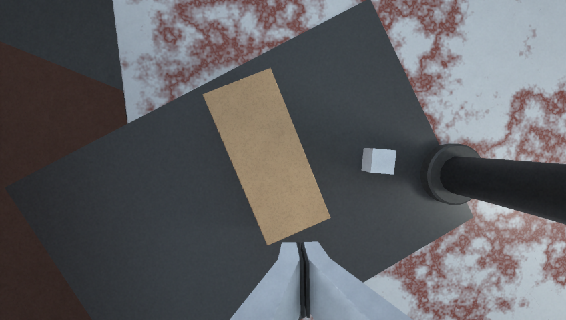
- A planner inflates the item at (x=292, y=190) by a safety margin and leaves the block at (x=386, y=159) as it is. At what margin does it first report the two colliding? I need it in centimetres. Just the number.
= 8
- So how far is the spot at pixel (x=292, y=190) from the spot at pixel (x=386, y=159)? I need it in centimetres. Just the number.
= 14
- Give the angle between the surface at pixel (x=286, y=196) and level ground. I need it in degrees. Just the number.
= 0
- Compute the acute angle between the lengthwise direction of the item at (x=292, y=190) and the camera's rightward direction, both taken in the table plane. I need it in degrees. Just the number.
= 68
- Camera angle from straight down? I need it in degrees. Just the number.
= 7
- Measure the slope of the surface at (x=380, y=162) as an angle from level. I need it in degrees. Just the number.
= 0
